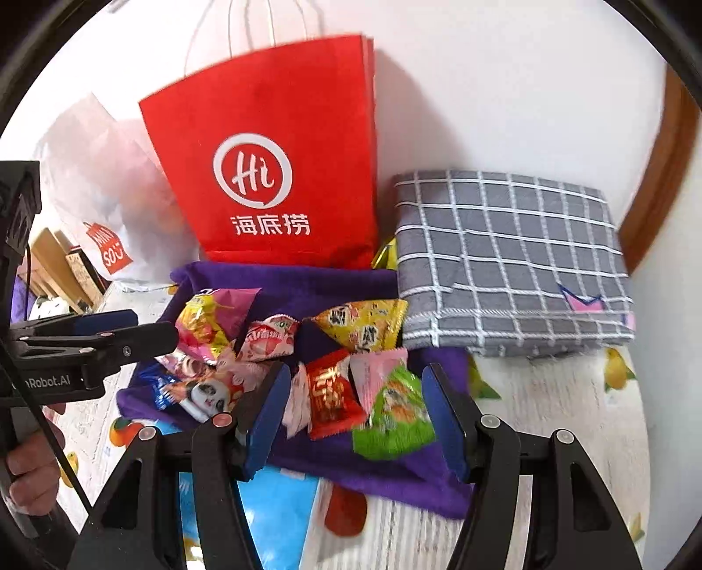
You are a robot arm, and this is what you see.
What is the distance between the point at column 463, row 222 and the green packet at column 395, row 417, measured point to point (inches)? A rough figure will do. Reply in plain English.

The distance from the point at column 463, row 222 to the green packet at column 395, row 417 is 9 inches.

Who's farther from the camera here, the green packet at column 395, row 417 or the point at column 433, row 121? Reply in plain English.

When the green packet at column 395, row 417 and the point at column 433, row 121 are compared by camera distance, the farther is the point at column 433, row 121.

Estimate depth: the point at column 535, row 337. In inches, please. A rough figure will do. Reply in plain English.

Seen from the camera, the point at column 535, row 337 lies at a depth of 9 inches.

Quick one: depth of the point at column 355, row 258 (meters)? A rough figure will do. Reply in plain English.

Measured from the camera, the point at column 355, row 258 is 0.30 meters away.

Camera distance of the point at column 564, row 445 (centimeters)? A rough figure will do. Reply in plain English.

Looking through the camera, the point at column 564, row 445 is about 5 centimeters away.

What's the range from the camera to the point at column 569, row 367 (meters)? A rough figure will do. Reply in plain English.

The depth of the point at column 569, row 367 is 0.24 meters.

